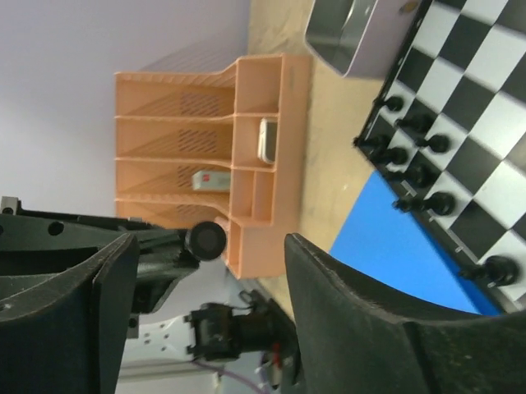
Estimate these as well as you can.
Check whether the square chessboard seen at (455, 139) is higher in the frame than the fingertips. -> yes
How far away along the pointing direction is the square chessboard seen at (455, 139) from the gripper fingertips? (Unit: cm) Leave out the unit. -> 11.5
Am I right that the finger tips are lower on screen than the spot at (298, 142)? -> yes
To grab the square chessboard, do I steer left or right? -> right
